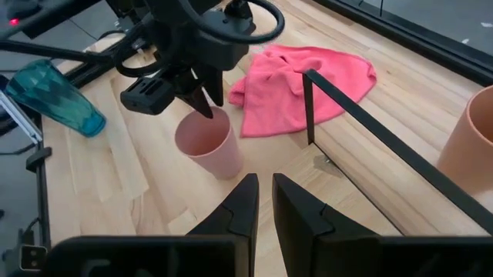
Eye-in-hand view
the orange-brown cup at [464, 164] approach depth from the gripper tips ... 14cm.
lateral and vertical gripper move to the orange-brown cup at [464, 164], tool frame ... 22cm to the right / 6cm down.
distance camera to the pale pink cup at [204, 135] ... 37cm.
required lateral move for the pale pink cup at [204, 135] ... Left.
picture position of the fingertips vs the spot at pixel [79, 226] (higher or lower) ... Higher.
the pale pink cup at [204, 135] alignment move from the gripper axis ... 7cm to the left / 7cm down.
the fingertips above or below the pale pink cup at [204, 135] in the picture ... Below.
